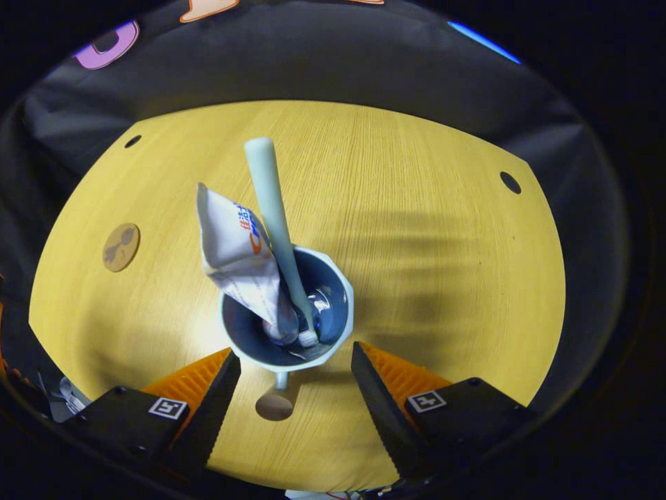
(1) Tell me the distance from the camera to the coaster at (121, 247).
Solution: 21.1 cm
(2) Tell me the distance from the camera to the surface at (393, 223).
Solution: 25.2 cm
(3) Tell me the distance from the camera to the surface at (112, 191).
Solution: 25.4 cm
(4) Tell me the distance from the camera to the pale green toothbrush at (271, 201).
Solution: 9.5 cm
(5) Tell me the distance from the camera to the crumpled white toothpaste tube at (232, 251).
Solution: 8.1 cm
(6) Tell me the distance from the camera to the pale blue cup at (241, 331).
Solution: 11.4 cm
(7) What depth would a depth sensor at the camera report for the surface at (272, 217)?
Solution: 10.0 cm
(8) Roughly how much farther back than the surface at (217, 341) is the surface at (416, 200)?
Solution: 8.3 cm
